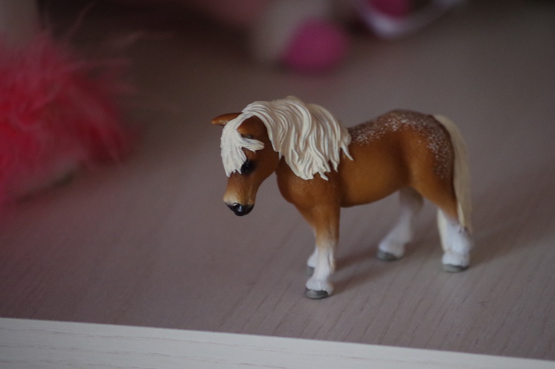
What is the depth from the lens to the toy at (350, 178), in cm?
141.3
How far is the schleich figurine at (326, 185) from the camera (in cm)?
141.3
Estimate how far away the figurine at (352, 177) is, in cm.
141.3
